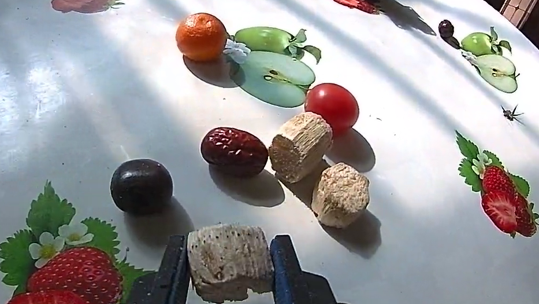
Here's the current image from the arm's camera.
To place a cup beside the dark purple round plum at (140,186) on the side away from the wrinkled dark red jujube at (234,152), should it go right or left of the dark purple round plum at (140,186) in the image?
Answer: Left.
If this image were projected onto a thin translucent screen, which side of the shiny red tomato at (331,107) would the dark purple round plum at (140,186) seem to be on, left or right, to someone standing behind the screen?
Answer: Right.
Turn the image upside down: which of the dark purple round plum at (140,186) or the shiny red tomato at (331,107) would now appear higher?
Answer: The dark purple round plum.
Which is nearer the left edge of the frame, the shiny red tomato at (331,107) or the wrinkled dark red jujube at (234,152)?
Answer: The wrinkled dark red jujube.
